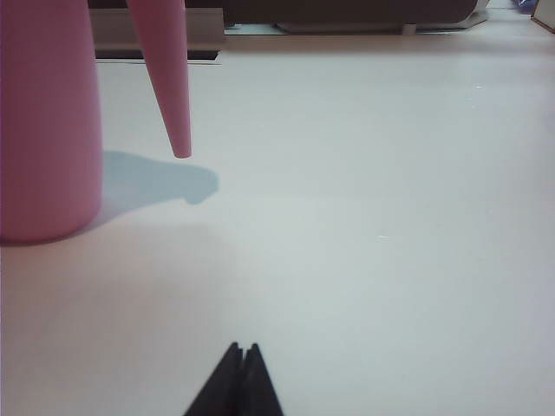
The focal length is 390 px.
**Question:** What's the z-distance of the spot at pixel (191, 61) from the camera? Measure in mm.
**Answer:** I'd say 619 millimetres.

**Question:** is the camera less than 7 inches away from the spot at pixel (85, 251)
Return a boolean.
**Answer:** false

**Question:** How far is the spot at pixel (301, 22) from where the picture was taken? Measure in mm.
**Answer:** Maybe 707 millimetres.

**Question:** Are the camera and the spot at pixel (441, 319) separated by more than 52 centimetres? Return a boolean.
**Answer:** false

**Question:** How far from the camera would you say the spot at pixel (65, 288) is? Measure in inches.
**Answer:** 10.4 inches or so.

